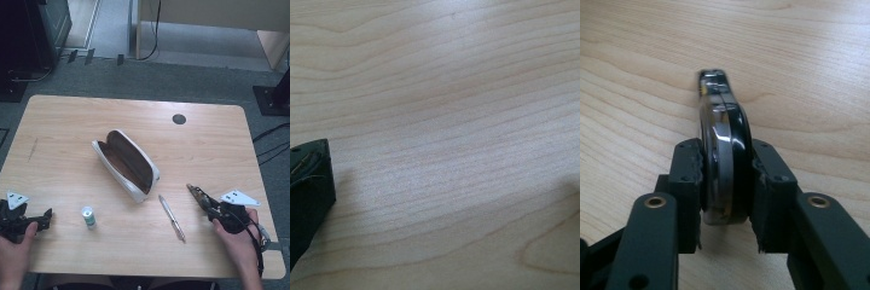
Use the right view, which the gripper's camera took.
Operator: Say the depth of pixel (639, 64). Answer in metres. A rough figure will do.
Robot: about 0.18 m
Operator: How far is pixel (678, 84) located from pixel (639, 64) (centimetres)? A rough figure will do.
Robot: about 4 cm
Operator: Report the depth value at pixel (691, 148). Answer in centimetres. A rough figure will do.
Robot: about 10 cm
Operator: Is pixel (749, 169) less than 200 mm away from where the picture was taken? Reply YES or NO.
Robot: YES
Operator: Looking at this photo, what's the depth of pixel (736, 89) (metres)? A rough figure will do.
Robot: about 0.16 m
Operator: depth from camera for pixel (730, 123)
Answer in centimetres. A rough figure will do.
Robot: about 9 cm
